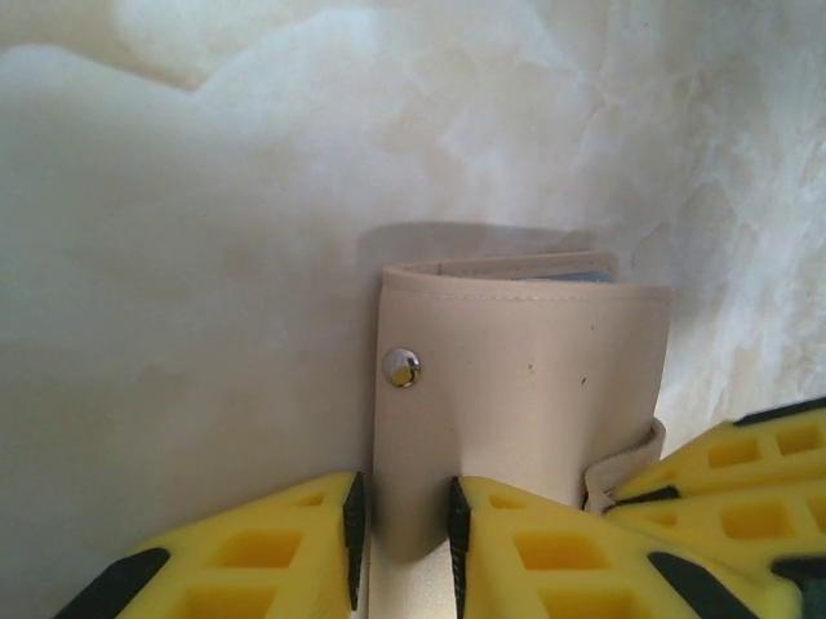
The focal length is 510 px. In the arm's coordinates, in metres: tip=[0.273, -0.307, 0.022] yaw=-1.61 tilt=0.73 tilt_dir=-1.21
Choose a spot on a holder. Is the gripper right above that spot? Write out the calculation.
Holder: pixel (516, 387)
Where the gripper would land: (408, 499)
Gap right in the picture ≈ 0.018 m
Gap up in the picture ≈ 0.020 m
Picture right, in the arm's axes = (cos(yaw), sin(yaw)) = (cos(-1.61), sin(-1.61)) = (-0.039, -0.999)
Picture up, in the arm's axes = (-sin(yaw), cos(yaw)) = (0.999, -0.039)
Move = gap right × picture right + gap up × picture up = 0.018 × (-0.039, -0.999) + 0.020 × (0.999, -0.039) = (0.019, -0.019) m
Goal = tip + move = (0.273, -0.307) + (0.019, -0.019) = (0.292, -0.326) m
Distance to move = √(0.019² + (-0.019)²) = 0.027 m
Lined up (within 0.02 m)? 0.027 ≥ 0.02, so no
